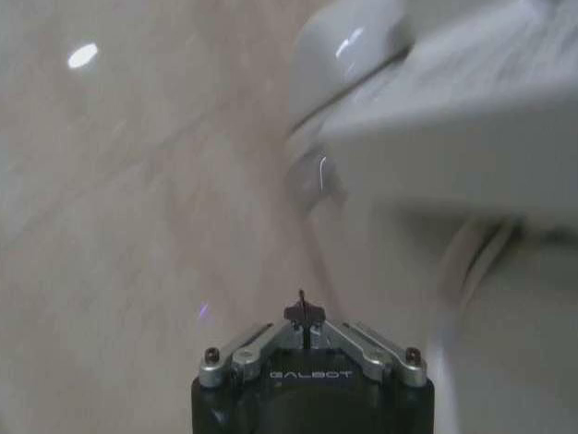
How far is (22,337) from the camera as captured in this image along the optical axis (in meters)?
0.291

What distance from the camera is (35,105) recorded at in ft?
1.007

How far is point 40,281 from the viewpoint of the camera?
11.80 inches

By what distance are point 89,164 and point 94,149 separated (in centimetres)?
1.4

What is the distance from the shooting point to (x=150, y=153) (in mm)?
347

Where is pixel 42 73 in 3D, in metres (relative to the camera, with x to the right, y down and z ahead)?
(-0.253, -0.111, 0.311)

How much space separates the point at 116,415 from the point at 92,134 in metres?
0.229

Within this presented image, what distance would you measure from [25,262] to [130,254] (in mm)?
91

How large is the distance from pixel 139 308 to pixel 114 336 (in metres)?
0.033

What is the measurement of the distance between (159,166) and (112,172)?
0.159ft

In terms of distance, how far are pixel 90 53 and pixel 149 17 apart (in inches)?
2.88

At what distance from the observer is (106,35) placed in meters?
0.337

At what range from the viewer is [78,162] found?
1.039ft

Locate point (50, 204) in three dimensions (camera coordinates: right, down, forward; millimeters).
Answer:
(-242, -9, 304)

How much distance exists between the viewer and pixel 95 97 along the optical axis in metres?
0.328

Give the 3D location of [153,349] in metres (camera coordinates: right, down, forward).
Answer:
(-0.154, 0.114, 0.340)

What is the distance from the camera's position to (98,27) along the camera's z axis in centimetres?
33.4

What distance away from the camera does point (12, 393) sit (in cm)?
28.2
